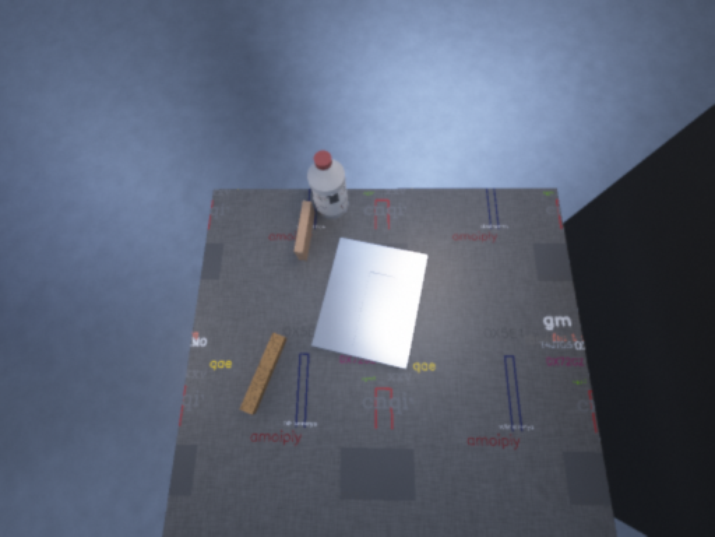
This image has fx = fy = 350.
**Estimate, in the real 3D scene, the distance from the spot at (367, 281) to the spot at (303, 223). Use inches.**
6.6

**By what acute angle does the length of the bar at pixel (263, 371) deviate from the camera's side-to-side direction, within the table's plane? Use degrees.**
70

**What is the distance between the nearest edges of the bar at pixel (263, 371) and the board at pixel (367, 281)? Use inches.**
2.0

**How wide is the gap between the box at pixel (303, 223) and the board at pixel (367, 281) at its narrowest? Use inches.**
2.2

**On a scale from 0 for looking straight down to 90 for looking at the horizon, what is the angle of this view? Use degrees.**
17

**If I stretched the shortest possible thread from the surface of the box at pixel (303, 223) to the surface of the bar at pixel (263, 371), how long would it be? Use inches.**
6.0

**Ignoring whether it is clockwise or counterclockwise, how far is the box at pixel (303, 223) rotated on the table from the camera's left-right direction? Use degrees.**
83

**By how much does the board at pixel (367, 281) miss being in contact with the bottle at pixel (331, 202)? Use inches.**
1.9

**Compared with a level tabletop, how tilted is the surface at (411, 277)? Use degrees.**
0

